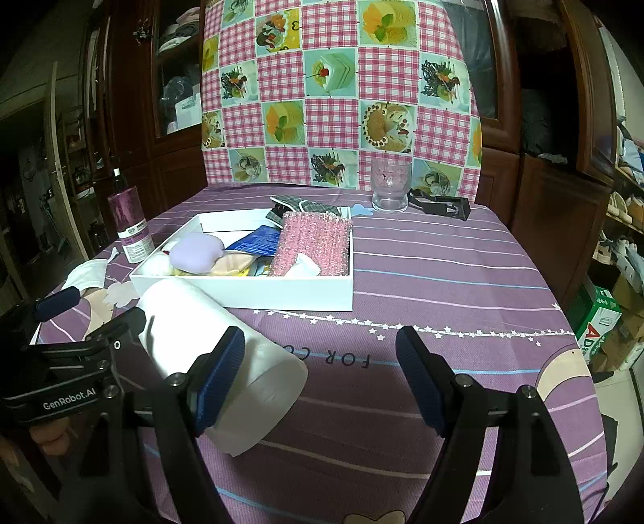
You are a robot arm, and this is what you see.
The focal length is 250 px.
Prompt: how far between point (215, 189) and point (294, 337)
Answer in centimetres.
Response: Estimated: 62.7 centimetres.

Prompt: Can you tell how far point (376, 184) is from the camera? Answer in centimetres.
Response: The camera is 43.2 centimetres from point (376, 184).

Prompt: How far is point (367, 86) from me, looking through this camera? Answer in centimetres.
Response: I'd say 40.5 centimetres.

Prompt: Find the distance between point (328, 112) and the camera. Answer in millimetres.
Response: It's 472 millimetres away.

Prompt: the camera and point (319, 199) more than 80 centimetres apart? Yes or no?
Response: no

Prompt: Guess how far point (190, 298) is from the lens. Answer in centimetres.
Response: Roughly 15.9 centimetres.

